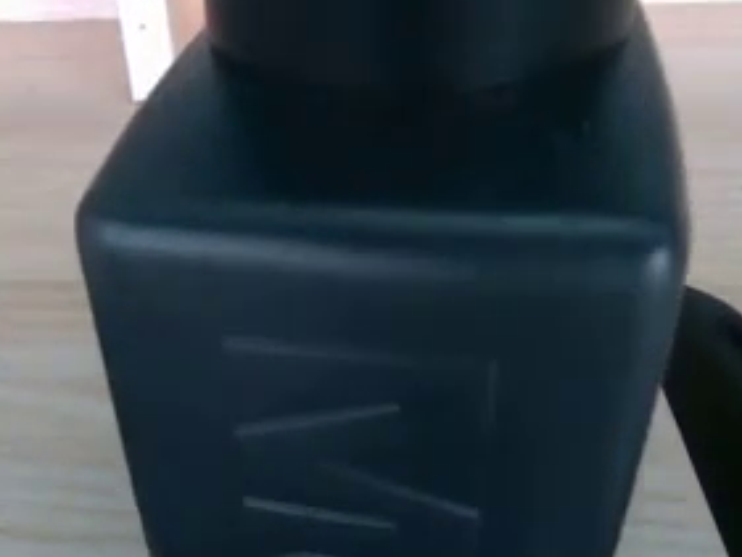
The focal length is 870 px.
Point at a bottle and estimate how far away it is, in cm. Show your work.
Position in the image: (384, 207)
Edge pixels: (99, 333), (669, 333)
Size in pixels = 669 − 99 = 570 px
Actual size ≈ 3.5 cm
Depth = focal length × actual size / size in pixels = 870 × 3.5 / 570 = 5.3 cm
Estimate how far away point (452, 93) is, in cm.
5.9
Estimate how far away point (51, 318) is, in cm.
22.0
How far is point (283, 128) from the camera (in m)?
0.057
